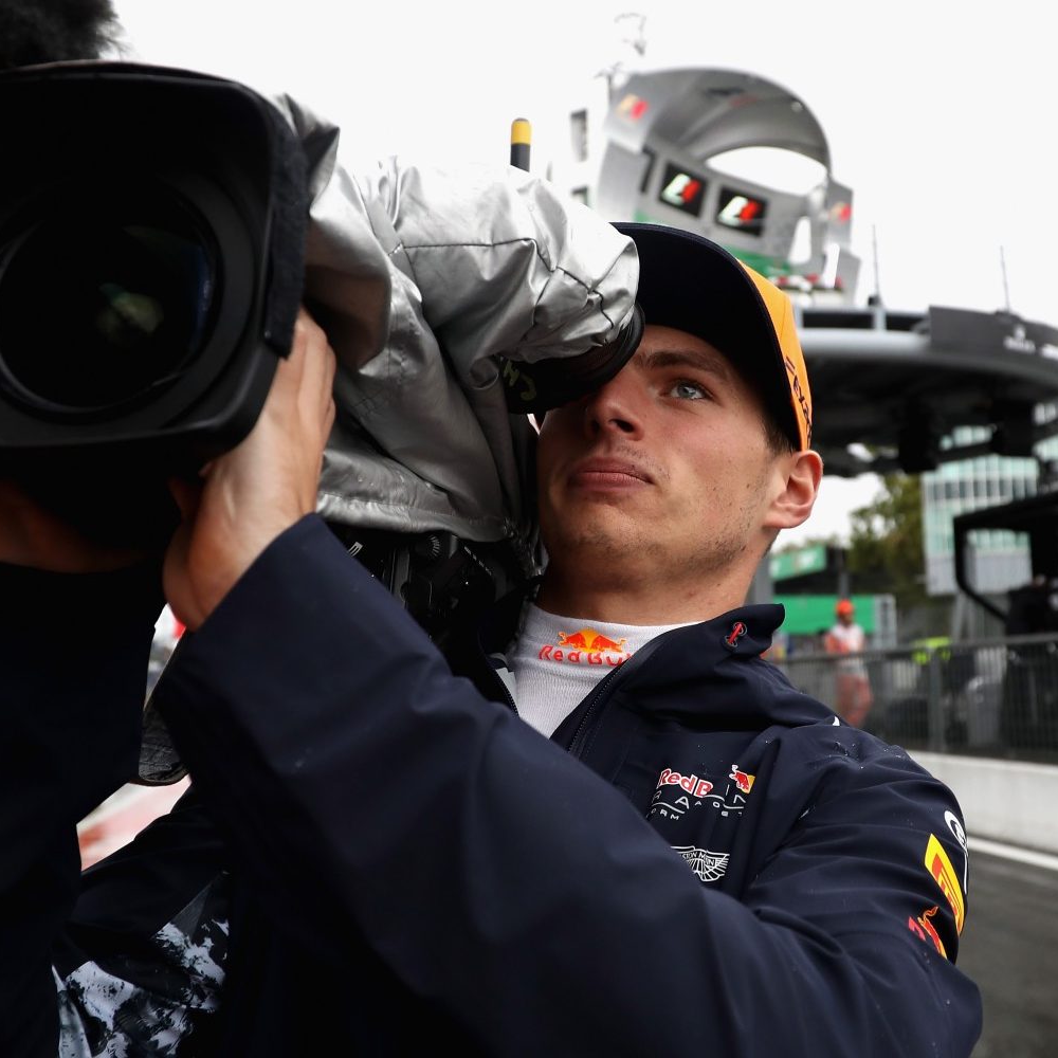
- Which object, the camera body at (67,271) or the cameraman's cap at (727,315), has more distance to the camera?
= cameraman's cap
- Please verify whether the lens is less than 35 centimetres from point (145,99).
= No.
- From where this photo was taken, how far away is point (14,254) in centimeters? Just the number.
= 78.5
